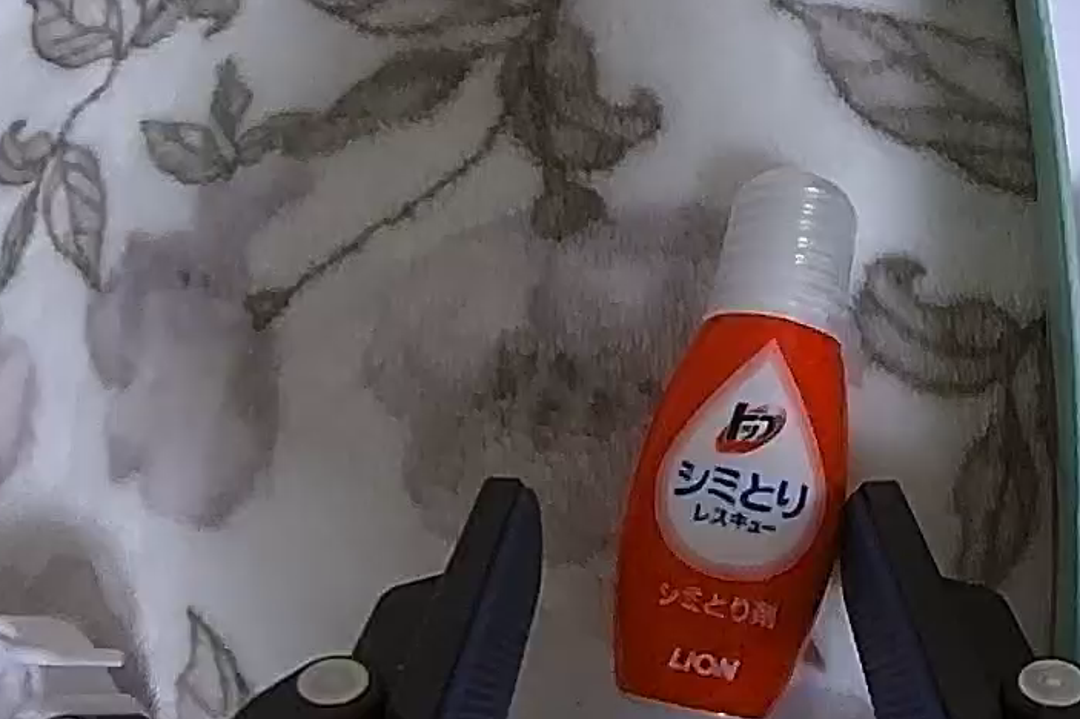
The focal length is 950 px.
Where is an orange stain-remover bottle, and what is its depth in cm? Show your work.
Position in the image: (738, 487)
Endpoints: (654, 418), (846, 461)
Apparent size = sqrt((846 - 654)**2 + (461 - 418)**2) = 197 px
Actual size ~ 2.5 cm
Distance from the camera = focal length * actual size / apparent size = 950 * 2.5 / 197 = 12.1 cm
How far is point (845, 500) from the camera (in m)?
0.12
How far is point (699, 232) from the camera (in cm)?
14.6
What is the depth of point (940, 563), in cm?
12.2
